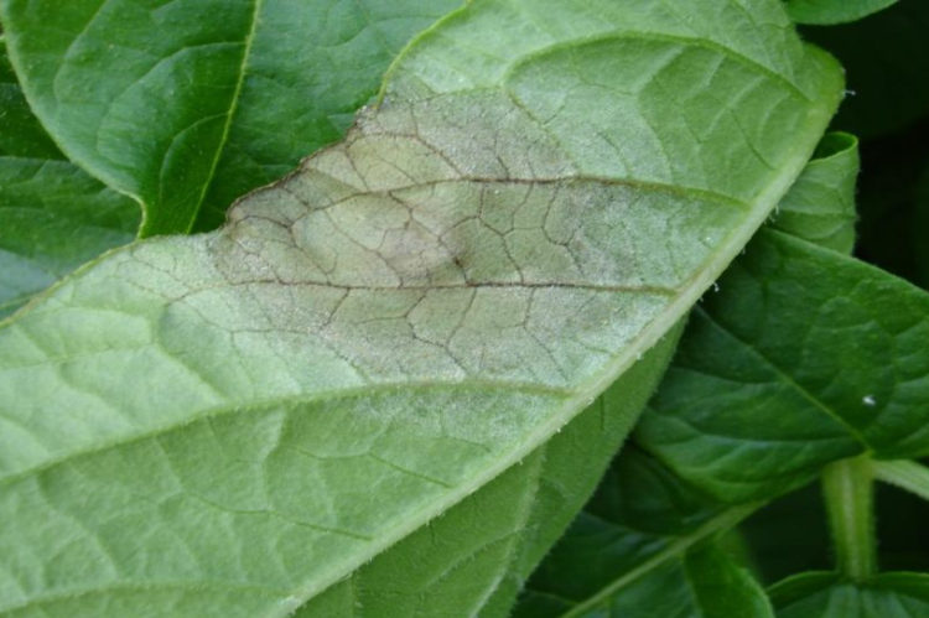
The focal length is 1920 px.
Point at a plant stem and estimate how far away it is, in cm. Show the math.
Pixel: (852, 515)
Edges: (846, 460), (859, 581)
Size in pixels = √((859 - 846)² + (581 - 460)²) = 122 px
Actual size ≈ 1.3 cm
Distance = focal length × actual size / size in pixels = 1920 × 1.3 / 122 = 20.5 cm
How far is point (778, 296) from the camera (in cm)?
19.3
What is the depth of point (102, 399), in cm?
17.0
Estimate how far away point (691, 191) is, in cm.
18.2
